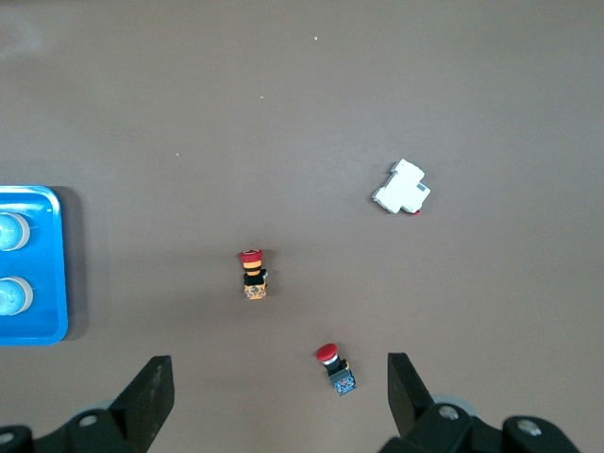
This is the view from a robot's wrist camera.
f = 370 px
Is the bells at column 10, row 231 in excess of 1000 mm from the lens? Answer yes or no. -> No.
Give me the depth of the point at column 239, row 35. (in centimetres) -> ~58.6 cm.
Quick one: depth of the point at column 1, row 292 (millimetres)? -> ~583 mm.
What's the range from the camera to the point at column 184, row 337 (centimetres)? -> ~62.6 cm.
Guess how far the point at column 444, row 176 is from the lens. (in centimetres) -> ~59.9 cm.
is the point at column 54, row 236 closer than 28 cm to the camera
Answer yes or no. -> No.
